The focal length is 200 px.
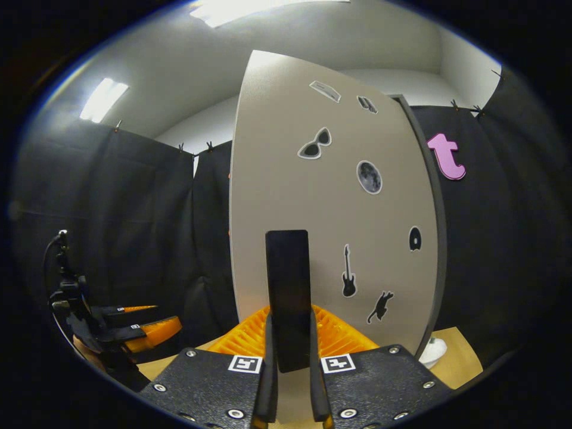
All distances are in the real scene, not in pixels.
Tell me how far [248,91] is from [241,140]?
0.084 m

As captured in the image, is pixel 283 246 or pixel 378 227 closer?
pixel 283 246

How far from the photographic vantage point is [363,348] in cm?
7.0

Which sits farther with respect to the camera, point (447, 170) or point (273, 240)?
point (447, 170)

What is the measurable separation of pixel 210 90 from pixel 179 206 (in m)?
1.559

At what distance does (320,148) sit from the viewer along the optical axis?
0.197 metres

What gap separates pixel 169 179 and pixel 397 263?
1274 mm

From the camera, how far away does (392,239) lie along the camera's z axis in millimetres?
221

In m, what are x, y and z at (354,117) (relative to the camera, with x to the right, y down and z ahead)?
(0.099, -0.164, 0.235)

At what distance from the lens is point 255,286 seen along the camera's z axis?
142mm

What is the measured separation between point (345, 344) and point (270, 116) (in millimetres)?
230

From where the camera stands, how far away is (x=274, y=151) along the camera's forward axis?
17.5 centimetres

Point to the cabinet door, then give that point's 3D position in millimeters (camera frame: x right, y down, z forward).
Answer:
(325, 196), at (39, -21, 189)

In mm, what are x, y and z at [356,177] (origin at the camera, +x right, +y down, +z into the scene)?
(82, -50, 211)

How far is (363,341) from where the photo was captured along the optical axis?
7.6cm

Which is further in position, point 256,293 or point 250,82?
point 250,82

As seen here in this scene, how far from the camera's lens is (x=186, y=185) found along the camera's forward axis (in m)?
1.072

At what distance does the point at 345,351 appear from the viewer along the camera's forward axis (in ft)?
0.234
